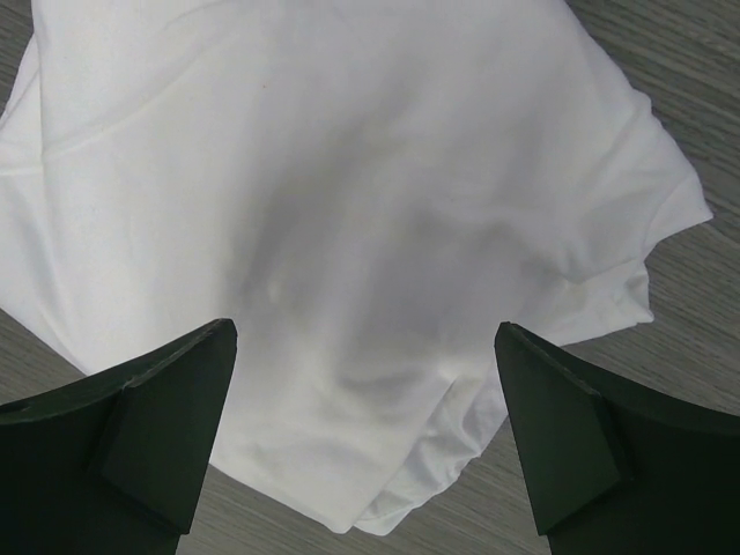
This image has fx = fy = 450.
- Which is at less depth: the spot at [317, 524] or the spot at [193, 157]?
= spot at [193, 157]
- Camera-to-spot at [402, 532] range? Measure in meters. Just the number.
= 0.221
- Please report the distance between the lens and the spot at [586, 400]. Measure in meters. Just the number.
= 0.087
